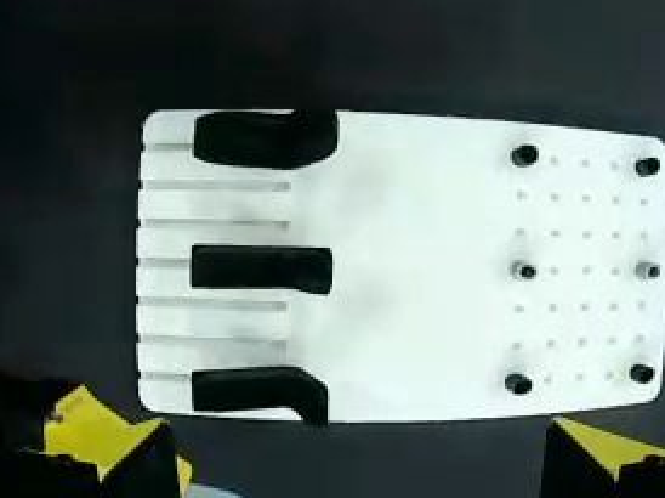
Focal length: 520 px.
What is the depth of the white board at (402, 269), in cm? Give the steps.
Physical span ~ 15.5 cm
Edges: (402, 117), (402, 419)
Apparent span = 419 - 117 = 302 px
Depth = focal length * physical span / apparent span = 520 * 15.5 / 302 = 26.7 cm
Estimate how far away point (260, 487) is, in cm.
25.5
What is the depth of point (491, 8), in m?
0.268
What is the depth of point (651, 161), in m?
0.263
